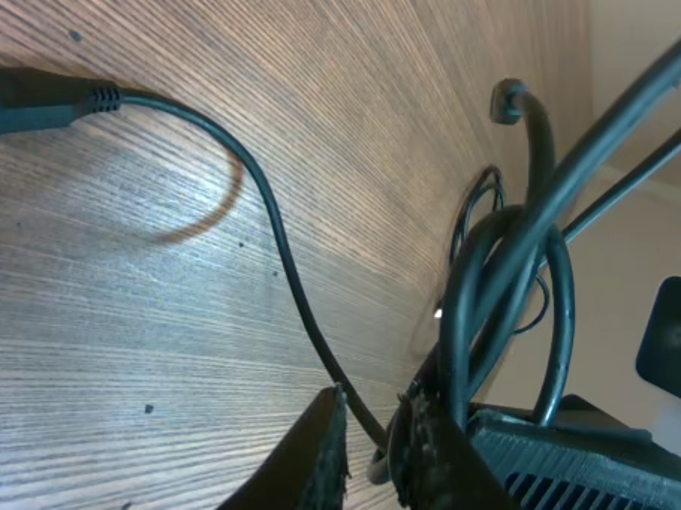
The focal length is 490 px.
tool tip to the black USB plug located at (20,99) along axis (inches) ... 3.0
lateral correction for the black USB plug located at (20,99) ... left
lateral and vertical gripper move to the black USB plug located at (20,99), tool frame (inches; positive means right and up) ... -4.2, 1.9
